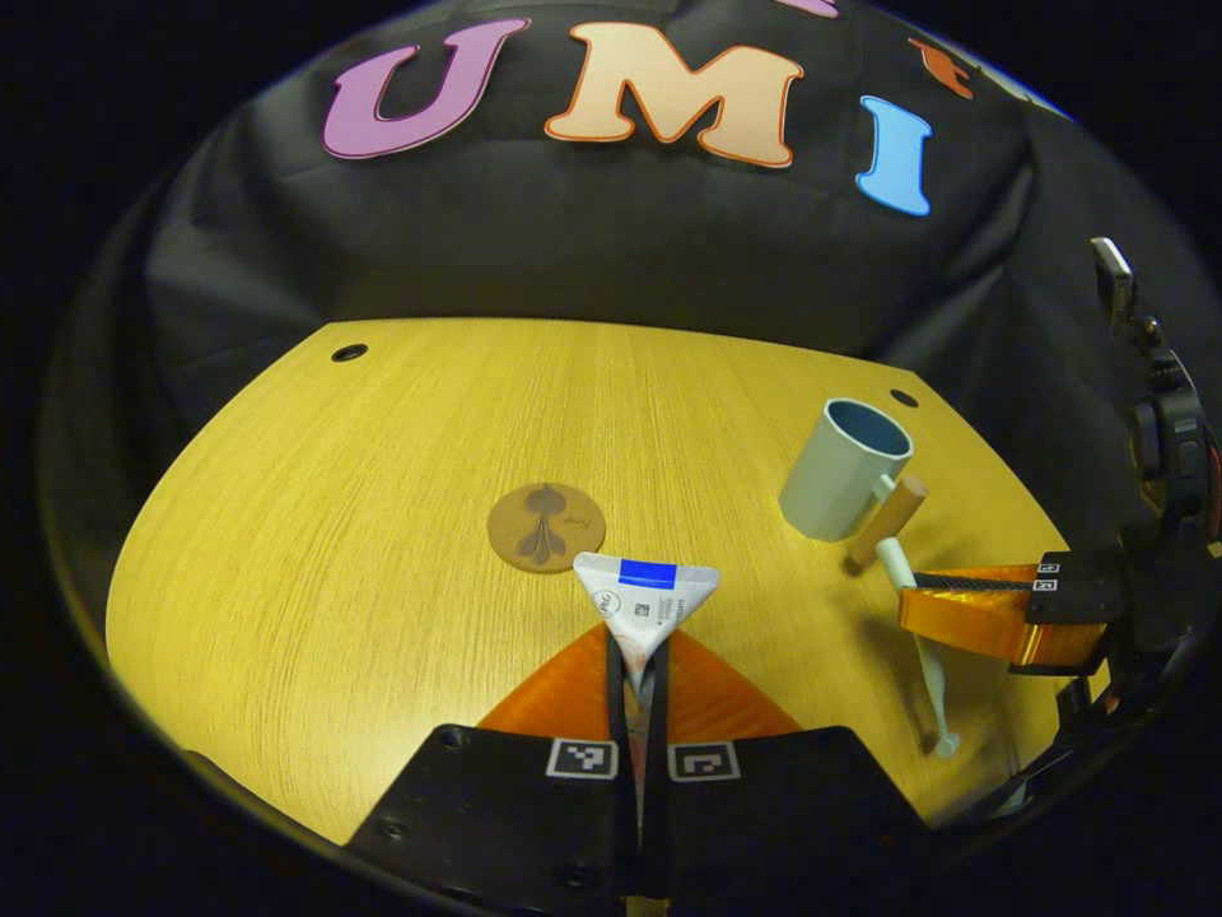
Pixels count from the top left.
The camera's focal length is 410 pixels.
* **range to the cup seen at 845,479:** 0.253 metres
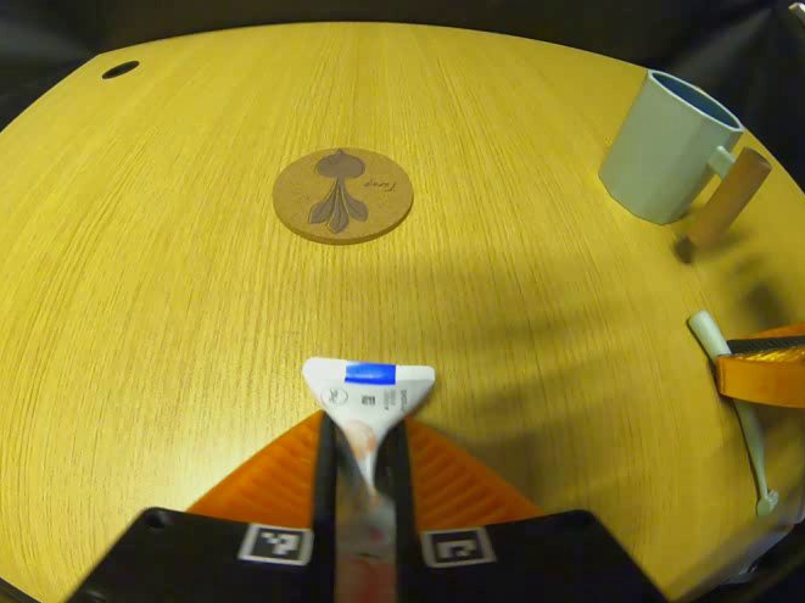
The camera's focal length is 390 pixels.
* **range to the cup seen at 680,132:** 0.156 metres
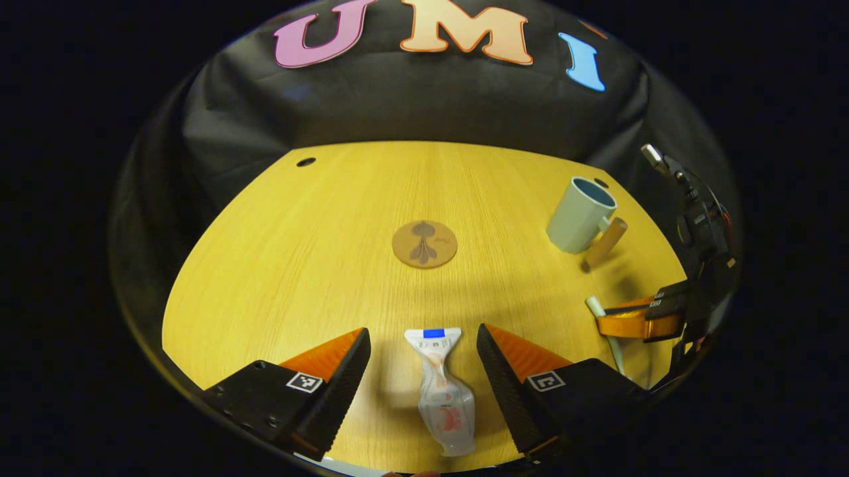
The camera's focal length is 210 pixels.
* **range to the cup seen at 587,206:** 0.194 metres
